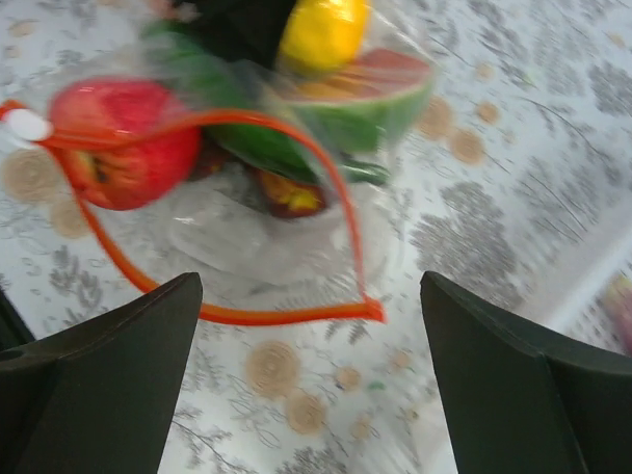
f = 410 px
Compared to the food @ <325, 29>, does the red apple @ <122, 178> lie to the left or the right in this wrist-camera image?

left

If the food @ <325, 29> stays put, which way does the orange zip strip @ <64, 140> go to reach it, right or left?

right

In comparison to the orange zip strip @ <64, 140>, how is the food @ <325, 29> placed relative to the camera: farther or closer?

farther

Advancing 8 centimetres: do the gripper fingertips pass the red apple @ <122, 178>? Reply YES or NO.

YES

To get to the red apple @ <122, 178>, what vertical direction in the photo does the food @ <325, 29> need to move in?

down

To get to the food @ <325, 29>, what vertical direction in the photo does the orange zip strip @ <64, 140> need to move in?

up

